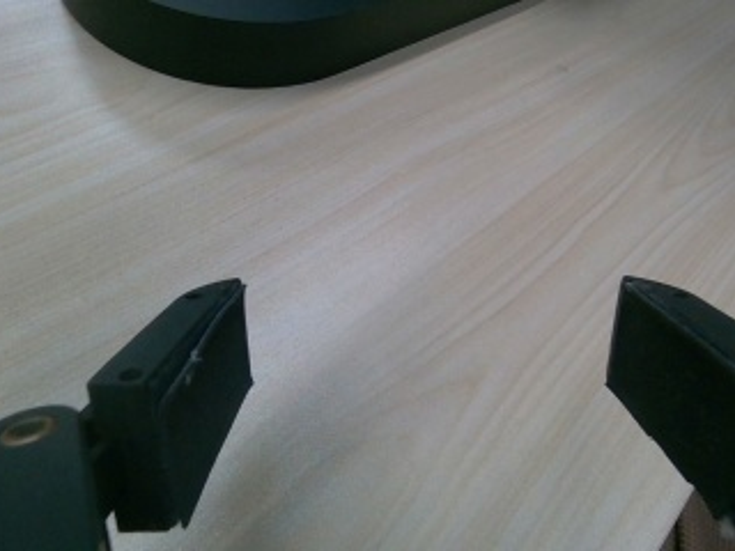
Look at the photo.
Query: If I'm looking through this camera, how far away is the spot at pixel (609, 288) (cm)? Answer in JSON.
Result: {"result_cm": 19}
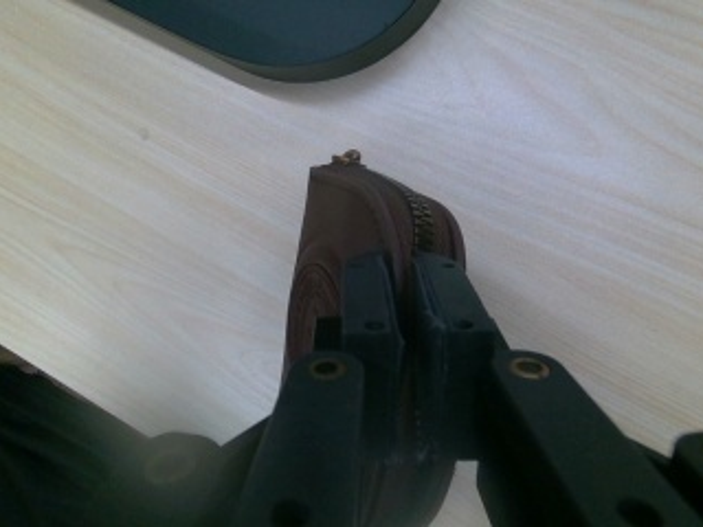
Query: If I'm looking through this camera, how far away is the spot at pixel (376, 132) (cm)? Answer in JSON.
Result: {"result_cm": 23}
